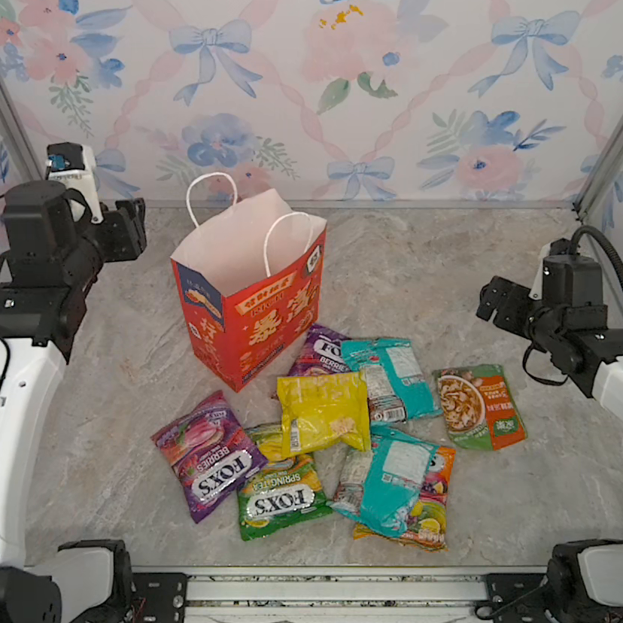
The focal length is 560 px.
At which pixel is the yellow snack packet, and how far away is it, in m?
(317, 411), 0.876 m
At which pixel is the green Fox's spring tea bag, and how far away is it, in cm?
(284, 493), 82.3 cm
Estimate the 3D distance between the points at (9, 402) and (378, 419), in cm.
58.2
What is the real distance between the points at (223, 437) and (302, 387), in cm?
14.6
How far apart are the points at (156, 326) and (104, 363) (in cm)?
11.2
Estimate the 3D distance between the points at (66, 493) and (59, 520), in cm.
3.7
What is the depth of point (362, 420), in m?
0.879
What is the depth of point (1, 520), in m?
0.405
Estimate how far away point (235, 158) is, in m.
1.177
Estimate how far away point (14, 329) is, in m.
0.494
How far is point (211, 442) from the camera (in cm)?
85.8
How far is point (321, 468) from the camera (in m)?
0.874
